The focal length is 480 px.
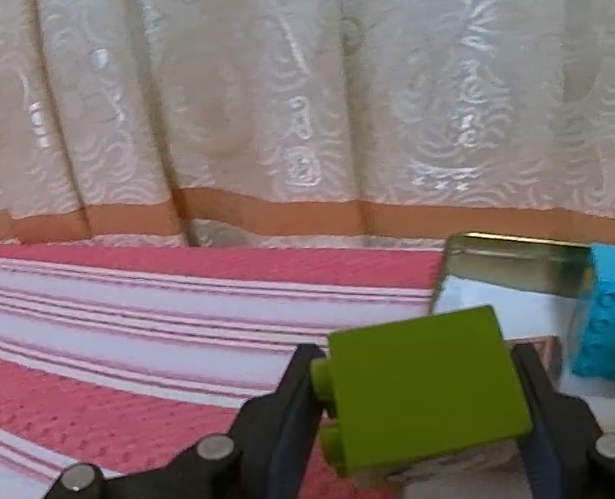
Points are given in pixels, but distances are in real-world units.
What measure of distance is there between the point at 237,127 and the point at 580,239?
296mm

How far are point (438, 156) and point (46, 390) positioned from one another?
31.0cm

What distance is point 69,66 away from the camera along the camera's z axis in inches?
12.30

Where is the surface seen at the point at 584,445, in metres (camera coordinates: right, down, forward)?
(0.048, 0.036, 0.070)

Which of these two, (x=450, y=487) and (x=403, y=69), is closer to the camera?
(x=450, y=487)

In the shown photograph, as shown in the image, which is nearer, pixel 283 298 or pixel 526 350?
pixel 526 350

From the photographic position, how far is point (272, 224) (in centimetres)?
38.2

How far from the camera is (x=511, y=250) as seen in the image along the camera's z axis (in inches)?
10.76

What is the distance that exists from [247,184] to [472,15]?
0.687 feet

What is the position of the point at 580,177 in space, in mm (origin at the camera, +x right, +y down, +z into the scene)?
(217, -59, 337)

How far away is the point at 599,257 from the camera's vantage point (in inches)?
8.18

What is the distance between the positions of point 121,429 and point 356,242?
0.229 metres

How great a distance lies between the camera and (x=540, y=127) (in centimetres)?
30.8

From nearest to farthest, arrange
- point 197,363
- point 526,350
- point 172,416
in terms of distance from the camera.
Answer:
point 526,350 < point 172,416 < point 197,363

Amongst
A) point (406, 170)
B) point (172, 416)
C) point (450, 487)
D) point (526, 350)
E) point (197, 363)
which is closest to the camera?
point (526, 350)

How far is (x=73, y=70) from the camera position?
31.5cm

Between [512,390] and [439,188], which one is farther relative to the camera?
[439,188]

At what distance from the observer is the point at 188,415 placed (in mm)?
233

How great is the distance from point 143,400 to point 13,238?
0.290 meters

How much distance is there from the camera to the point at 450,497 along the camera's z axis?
0.126m

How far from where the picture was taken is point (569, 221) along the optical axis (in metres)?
0.354

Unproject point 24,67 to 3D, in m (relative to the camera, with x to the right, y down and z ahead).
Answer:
(-0.240, -0.141, 0.323)

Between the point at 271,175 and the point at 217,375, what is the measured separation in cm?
16.2
